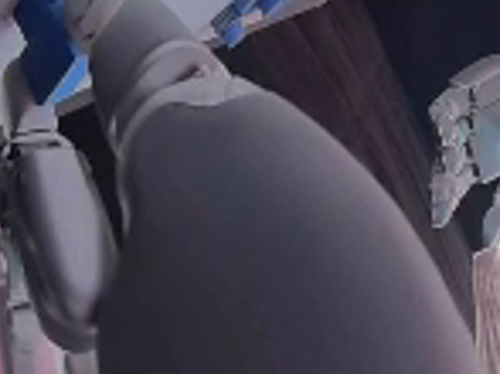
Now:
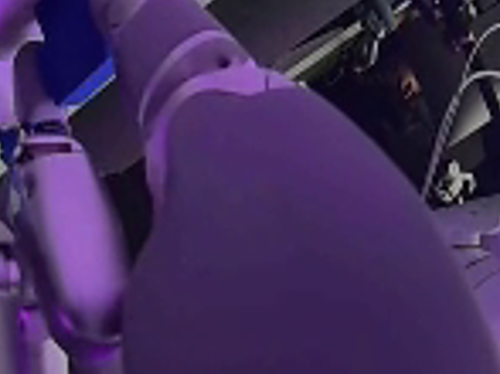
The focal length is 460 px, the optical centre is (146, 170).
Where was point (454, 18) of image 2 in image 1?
out of view
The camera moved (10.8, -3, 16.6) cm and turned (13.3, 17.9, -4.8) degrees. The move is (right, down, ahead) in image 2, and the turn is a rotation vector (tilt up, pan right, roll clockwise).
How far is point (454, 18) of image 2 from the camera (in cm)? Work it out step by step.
Match in image 1: out of view, so can't triangulate
Depth by eye ≈ 65.8 cm
